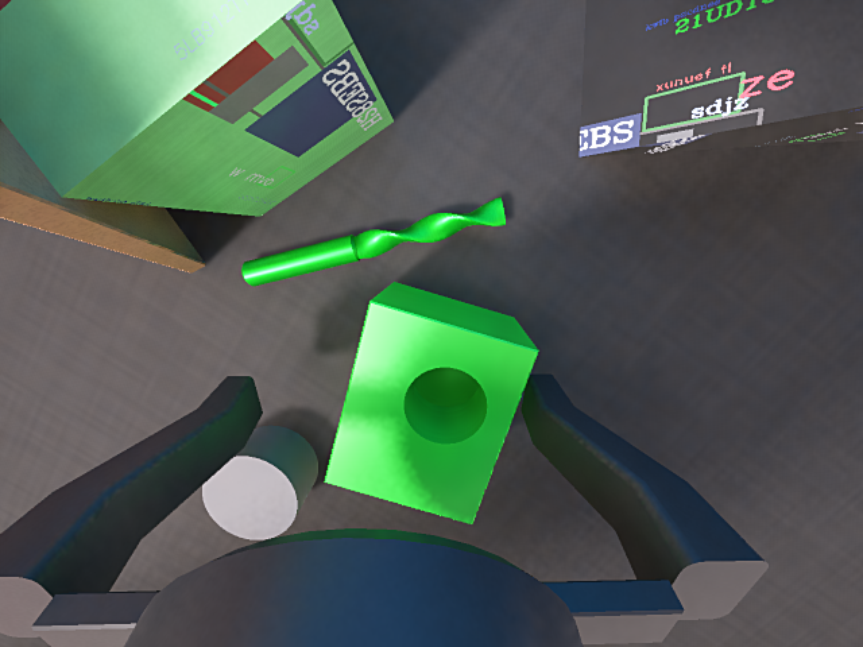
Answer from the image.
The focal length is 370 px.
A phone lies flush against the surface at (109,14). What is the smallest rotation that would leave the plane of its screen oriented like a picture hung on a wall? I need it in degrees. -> 90
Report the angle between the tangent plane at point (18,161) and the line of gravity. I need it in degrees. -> 22
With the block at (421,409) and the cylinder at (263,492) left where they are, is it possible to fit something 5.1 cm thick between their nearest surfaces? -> No
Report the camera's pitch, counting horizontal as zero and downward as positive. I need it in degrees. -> 76
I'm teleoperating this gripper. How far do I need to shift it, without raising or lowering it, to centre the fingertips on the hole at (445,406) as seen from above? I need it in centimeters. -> 1.9
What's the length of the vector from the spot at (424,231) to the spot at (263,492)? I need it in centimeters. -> 12.4
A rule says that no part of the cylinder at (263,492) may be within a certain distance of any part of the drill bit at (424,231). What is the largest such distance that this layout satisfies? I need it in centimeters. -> 6.6
